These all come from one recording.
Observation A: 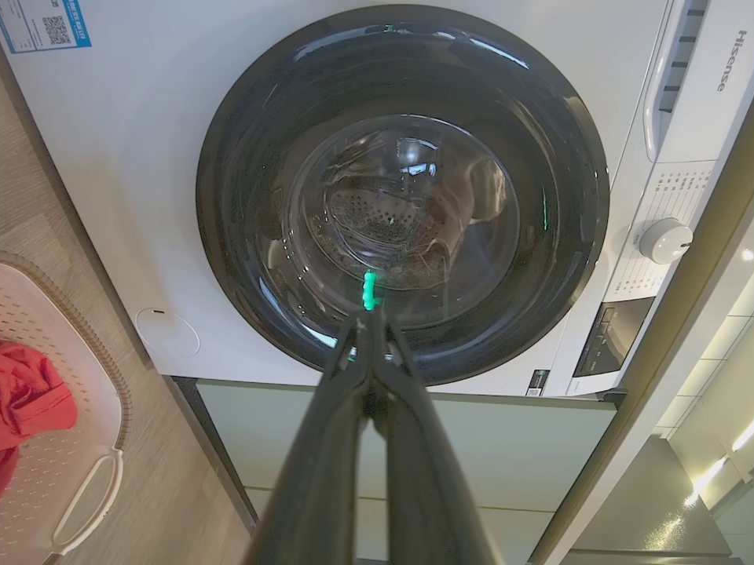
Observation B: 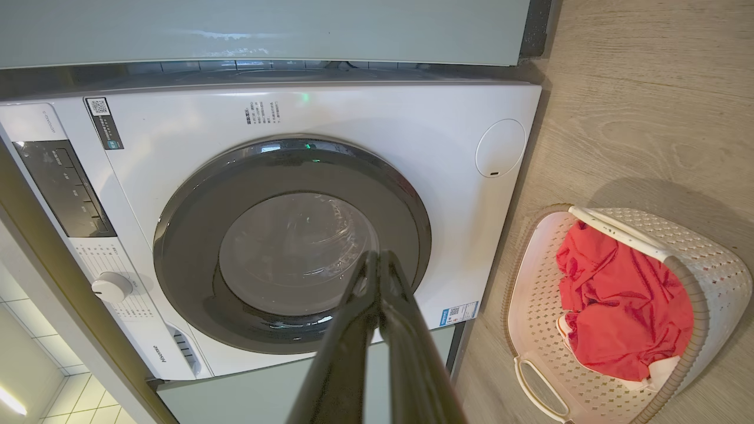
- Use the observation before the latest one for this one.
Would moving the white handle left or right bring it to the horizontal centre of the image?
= right
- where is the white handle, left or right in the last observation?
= right
